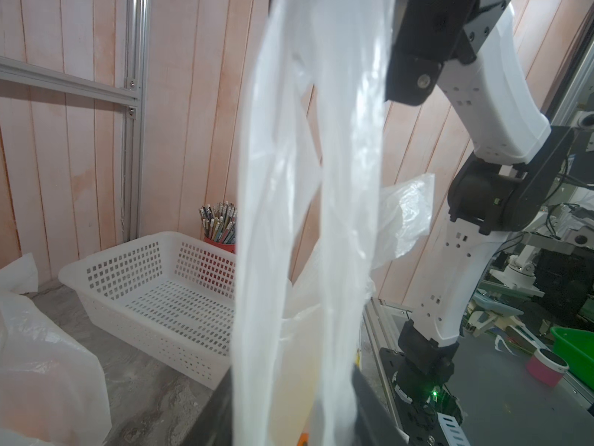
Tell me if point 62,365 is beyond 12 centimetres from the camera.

yes

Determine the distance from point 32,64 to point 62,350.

43.8 centimetres

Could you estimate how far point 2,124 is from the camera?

40.2 centimetres

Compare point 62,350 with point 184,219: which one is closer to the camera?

point 62,350

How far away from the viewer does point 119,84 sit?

59.8 centimetres

